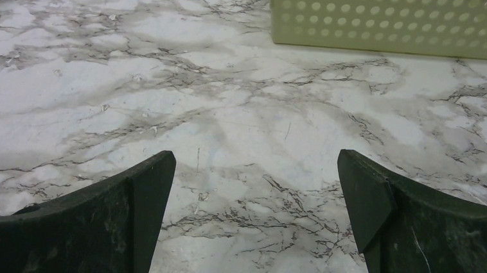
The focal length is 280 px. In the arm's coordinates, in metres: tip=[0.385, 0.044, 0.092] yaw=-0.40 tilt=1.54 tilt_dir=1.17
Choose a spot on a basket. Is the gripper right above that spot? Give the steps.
Basket: pixel (444, 10)
Spot straight below the gripper: (257, 210)
Gap right in the image: about 0.180 m
Gap up in the image: about 0.172 m
Image right, in the arm's axes = (cos(yaw), sin(yaw)) = (cos(-0.40), sin(-0.40)) = (0.921, -0.389)
Image up, in the arm's axes = (-sin(yaw), cos(yaw)) = (0.389, 0.921)
Move = gap right * image right + gap up * image up = 0.180 * (0.921, -0.389) + 0.172 * (0.389, 0.921) = (0.233, 0.088) m
Target = tip + move = (0.385, 0.044) + (0.233, 0.088) = (0.618, 0.132) m
Length of the move = sqrt(0.233^2 + 0.088^2) = 0.249 m
Lined up (within 0.02 m)? 0.249 >= 0.02, so no
